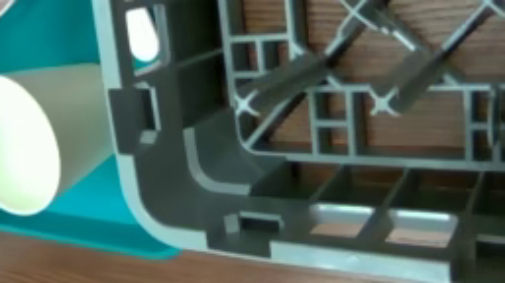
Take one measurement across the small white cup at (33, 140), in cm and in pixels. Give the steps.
Real size ≈ 7.3 cm
Edge pixels: (26, 70), (41, 209)
Size in pixels = √((41 − 26)² + (209 − 70)²) = 140 px
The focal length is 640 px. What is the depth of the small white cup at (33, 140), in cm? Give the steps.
Depth = focal length × real size ÷ size in pixels = 640 × 7.3 ÷ 140 = 33.4 cm
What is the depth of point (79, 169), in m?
0.340
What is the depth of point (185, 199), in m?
0.291
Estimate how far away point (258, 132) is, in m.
0.331
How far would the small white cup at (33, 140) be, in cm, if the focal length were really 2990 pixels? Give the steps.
Depth = focal length × real size ÷ size in pixels = 2990 × 7.3 ÷ 140 = 155.9 cm
